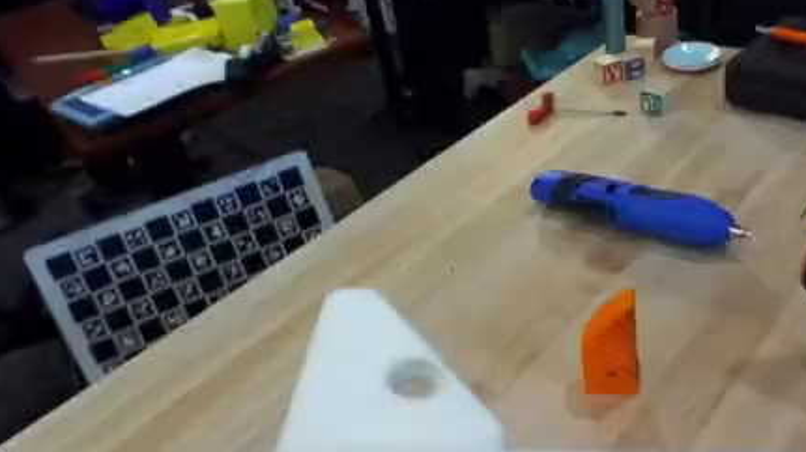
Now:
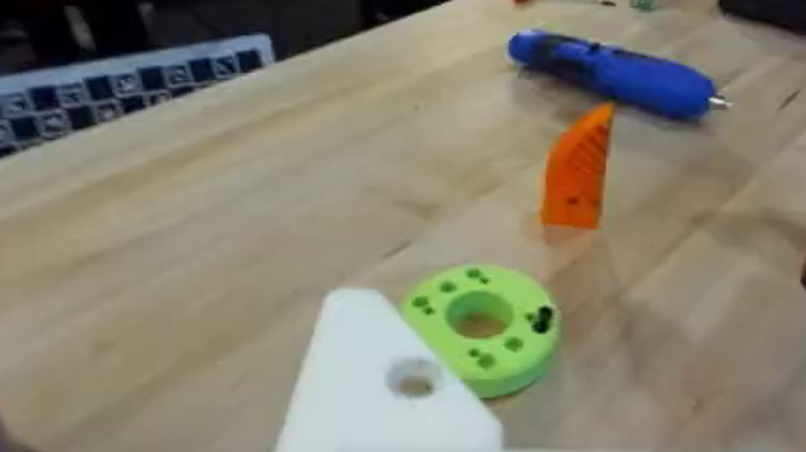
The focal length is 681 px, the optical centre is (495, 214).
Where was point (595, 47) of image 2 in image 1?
[613, 186]
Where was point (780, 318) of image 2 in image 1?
out of view
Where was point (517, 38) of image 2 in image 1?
[537, 182]
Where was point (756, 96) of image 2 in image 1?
[775, 209]
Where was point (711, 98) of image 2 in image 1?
[731, 228]
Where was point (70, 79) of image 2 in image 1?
[132, 225]
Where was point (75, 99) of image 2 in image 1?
[139, 242]
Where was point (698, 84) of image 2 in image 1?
[716, 217]
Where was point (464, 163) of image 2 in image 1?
[505, 331]
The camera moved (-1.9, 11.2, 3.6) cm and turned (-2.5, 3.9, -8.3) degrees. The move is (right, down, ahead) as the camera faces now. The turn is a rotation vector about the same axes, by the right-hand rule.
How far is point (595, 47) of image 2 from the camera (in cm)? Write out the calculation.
Same point in image 1: (613, 186)
Lens distortion: small
Without the rotation = (613, 186) rotated by (2.5, -3.9, 8.3) degrees = (571, 171)
Disparity in y = 171 − 47 = 124 px
Pixels from centre = 171 − 214 = -43 px
Depth = (focal length × move down − pixels from centre × move ahead) / disparity = (681 × 11.2 − (-43) × 3.6) / 124 = (7627.2 − (-154.8)) / 124 = 7782 / 124 = 62.8 cm
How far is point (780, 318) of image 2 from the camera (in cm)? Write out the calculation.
Same point in image 1: out of view, so can't triangulate
Depth by eye ≈ 41.1 cm
